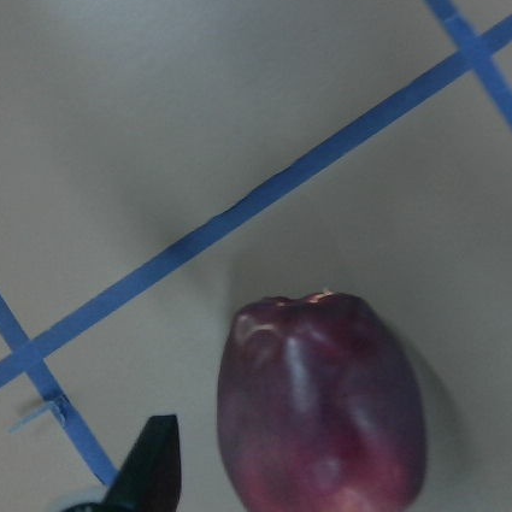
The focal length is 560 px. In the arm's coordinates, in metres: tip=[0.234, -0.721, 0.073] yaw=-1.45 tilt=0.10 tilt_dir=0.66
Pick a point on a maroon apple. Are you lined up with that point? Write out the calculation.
Maroon apple: pixel (322, 430)
Going straight down, the gripper lands at: (343, 382)
Gap right in the picture ≈ -0.008 m
Gap up in the picture ≈ -0.016 m
Picture right, in the arm's axes = (cos(yaw), sin(yaw)) = (cos(-1.45), sin(-1.45)) = (0.121, -0.993)
Picture up, in the arm's axes = (-sin(yaw), cos(yaw)) = (0.993, 0.121)
Move = gap right * picture right + gap up * picture up = -0.008 * (0.121, -0.993) + (-0.016) * (0.993, 0.121) = (-0.017, 0.006) m
Target = tip + move = (0.234, -0.721) + (-0.017, 0.006) = (0.217, -0.715) m
Distance to move = sqrt((-0.017)^2 + 0.006^2) = 0.018 m
Lined up (within 0.02 m)? 0.018 < 0.02, so yes
